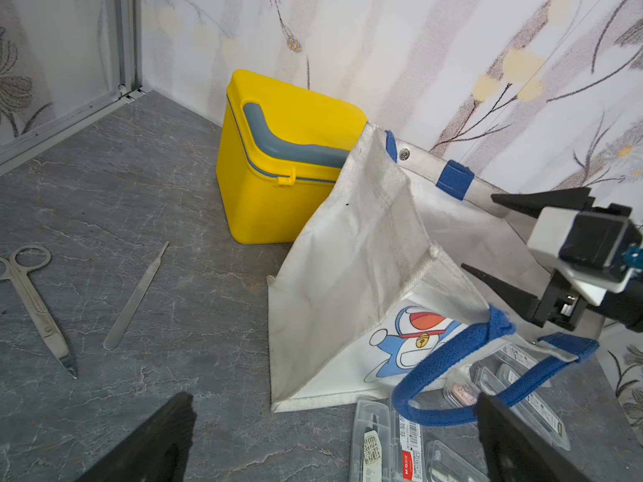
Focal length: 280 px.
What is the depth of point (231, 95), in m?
0.331
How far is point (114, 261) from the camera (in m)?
0.291
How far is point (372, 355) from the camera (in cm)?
29.0
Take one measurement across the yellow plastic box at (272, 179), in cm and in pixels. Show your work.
Physical span ≈ 20.3 cm
Endpoints: (252, 243), (302, 88)
Span in the image = √((302 - 252)² + (243 - 88)²) = 163 px
